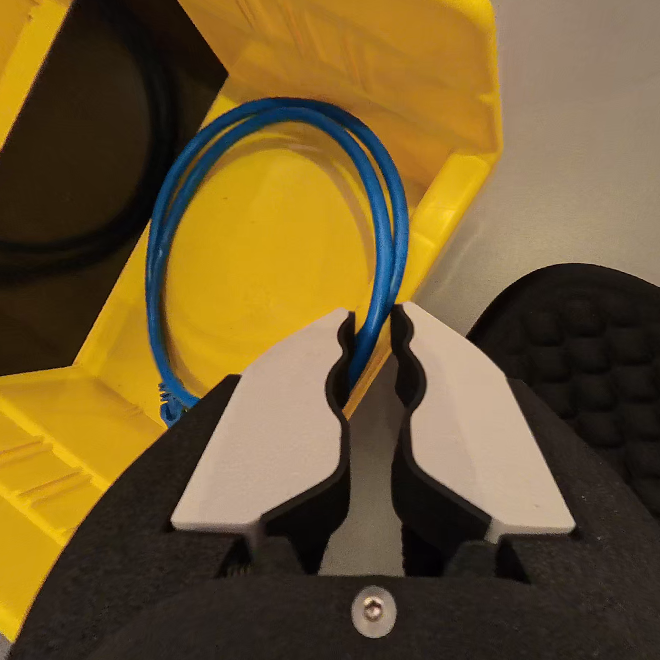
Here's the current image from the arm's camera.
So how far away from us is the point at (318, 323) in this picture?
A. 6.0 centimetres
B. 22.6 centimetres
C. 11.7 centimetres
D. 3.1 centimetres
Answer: C
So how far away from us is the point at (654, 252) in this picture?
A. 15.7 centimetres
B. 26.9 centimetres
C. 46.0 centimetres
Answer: A
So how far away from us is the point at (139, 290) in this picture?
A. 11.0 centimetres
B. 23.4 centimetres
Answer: B
